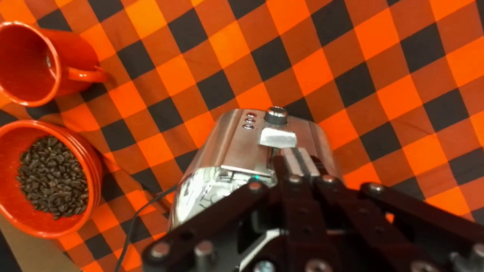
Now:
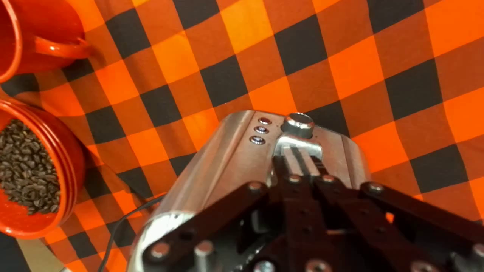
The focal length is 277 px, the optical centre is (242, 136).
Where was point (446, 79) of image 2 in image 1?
[375, 75]
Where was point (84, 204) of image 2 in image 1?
[102, 206]
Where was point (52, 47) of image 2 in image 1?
[81, 75]
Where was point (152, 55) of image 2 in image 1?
[156, 75]
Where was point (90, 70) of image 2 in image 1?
[104, 91]
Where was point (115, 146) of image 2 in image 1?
[127, 151]
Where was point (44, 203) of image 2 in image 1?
[68, 207]
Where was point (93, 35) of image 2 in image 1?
[106, 63]
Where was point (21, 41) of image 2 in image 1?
[60, 71]
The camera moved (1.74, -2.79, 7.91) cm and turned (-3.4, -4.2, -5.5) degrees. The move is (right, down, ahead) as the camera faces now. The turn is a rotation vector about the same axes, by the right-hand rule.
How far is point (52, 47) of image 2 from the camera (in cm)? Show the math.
In image 1: (81, 75)
Lens distortion: small
With the camera's turn undone = (81, 75) rotated by (3.4, 4.2, 5.5) degrees = (112, 46)
Disparity in x = 112 − 52 = 60 px
Pixels from centre = 112 − 242 = -130 px
Depth = (focal length × move right − pixels from centre × move ahead) ÷ disparity = (277 × 1.74 − (-130) × 7.91) ÷ 60 = (481.98 − (-1028.3)) ÷ 60 = 1510.28 ÷ 60 = 25.2 cm
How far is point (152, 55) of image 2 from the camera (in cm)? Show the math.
In image 1: (156, 75)
Lens distortion: small
With the camera's turn undone = (156, 75) rotated by (3.4, 4.2, 5.5) degrees = (184, 52)
Disparity in x = 184 − 152 = 32 px
Pixels from centre = 184 − 242 = -58 px
Depth = (focal length × move right − pixels from centre × move ahead) ÷ disparity = (277 × 1.74 − (-58) × 7.91) ÷ 32 = (481.98 − (-458.78)) ÷ 32 = 940.76 ÷ 32 = 29.4 cm
